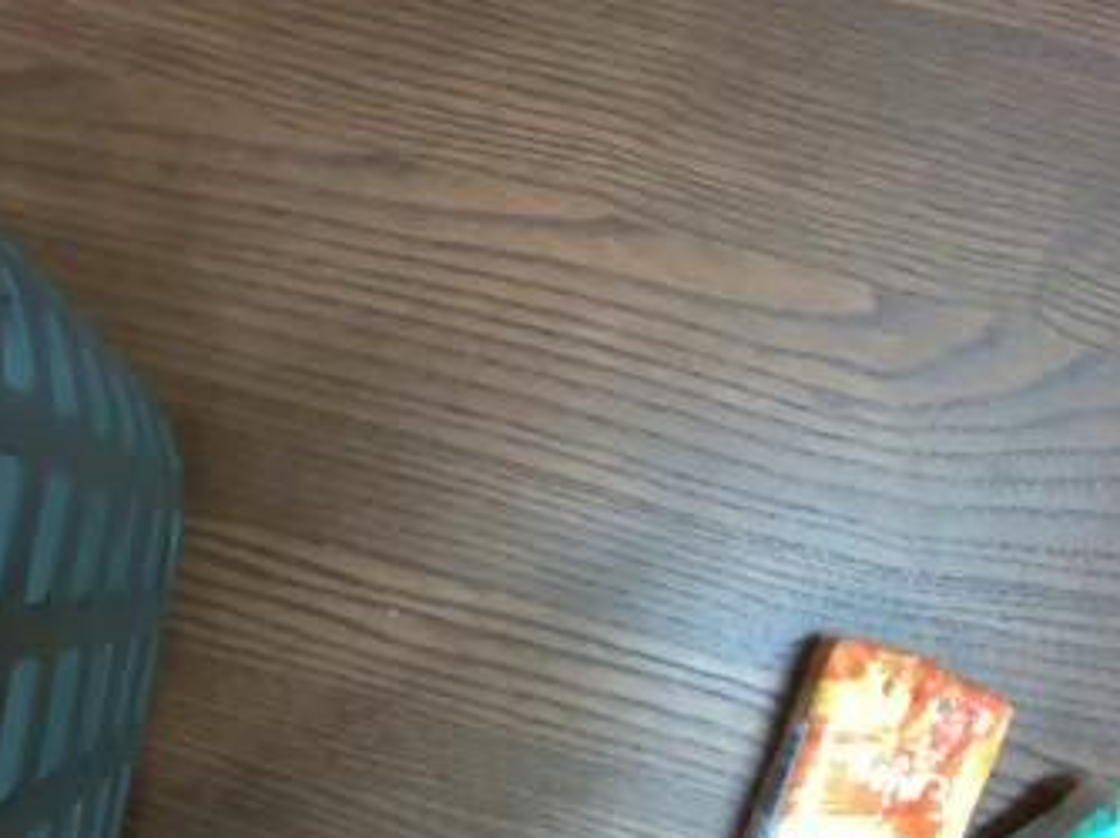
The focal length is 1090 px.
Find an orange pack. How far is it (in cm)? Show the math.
Pixel: (897, 729)
Edges: (779, 751), (966, 823)
Size in the image = √((966 - 779)² + (823 - 751)²) = 200 px
Physical size ≈ 5.5 cm
Distance from the camera = focal length × physical size / size in the image = 1090 × 5.5 / 200 = 30.0 cm
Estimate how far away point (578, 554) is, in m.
0.334
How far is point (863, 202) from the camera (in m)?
0.334
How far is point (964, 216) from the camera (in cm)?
33.3
